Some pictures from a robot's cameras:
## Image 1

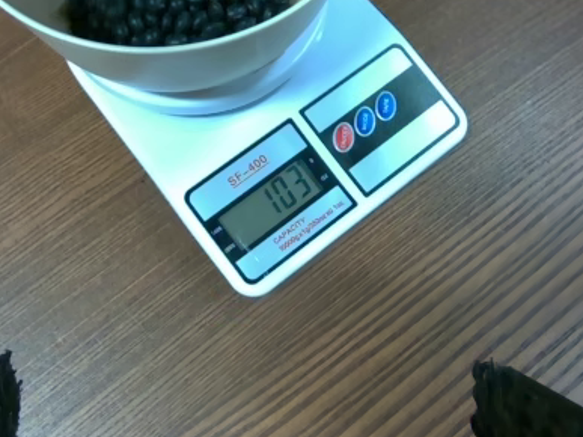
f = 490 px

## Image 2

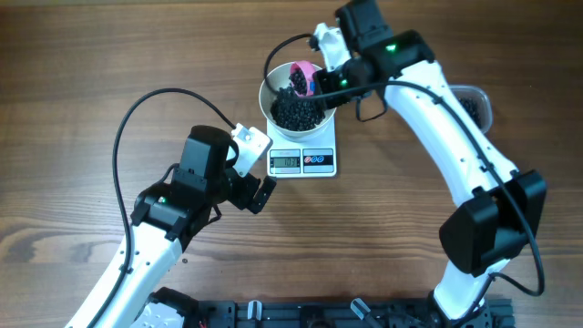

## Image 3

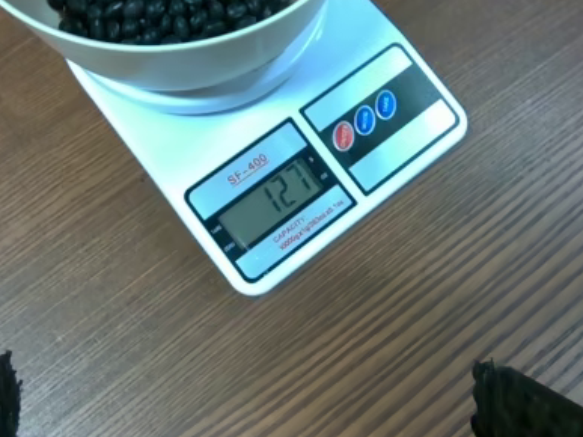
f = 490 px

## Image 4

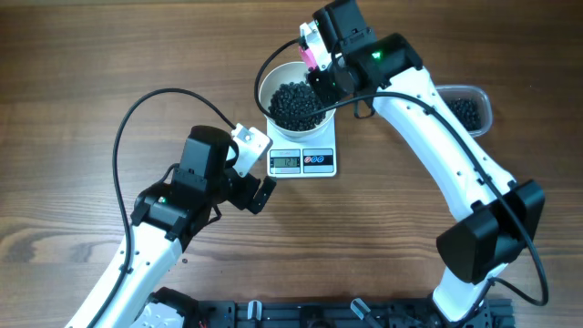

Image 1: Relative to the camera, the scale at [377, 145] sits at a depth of 25.4 centimetres.
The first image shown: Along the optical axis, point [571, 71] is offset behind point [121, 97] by 5.6 centimetres.
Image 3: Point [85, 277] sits 24.3 centimetres from the camera.
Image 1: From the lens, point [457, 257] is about 26.3 centimetres away.
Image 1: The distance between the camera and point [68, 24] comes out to 22.2 centimetres.
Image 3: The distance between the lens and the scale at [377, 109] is 25.6 centimetres.
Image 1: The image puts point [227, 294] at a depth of 24.8 centimetres.
